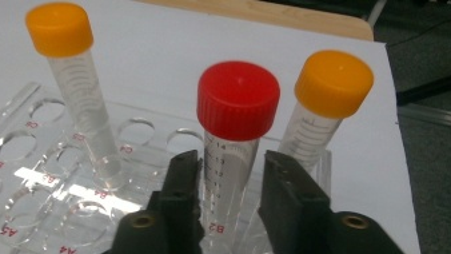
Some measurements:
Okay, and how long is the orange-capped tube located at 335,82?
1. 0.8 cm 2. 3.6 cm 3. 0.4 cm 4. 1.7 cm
2
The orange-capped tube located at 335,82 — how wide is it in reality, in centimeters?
1.7 cm.
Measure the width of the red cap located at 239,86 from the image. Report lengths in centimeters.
1.7 cm.
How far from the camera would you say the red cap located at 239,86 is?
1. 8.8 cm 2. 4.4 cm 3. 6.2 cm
3
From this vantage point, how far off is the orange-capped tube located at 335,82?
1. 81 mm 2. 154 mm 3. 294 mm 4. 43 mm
1
